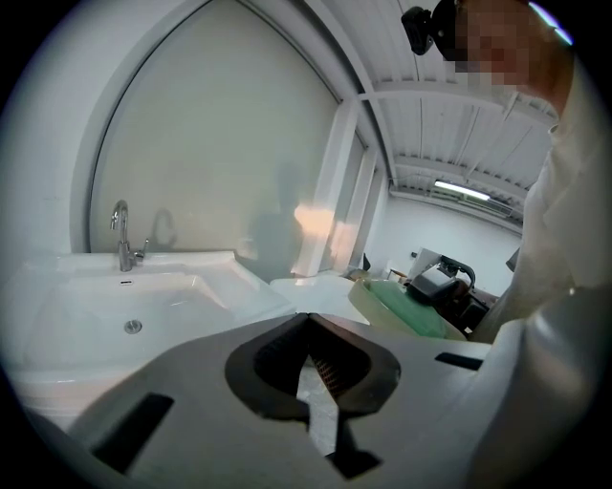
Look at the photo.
The depth at the point at <357, 218> is 7.0 feet.
The depth at the point at <423, 185> is 9.3 feet.
The depth at the point at <428, 180> is 8.3 feet.
The depth at the point at <346, 193> is 6.4 feet.
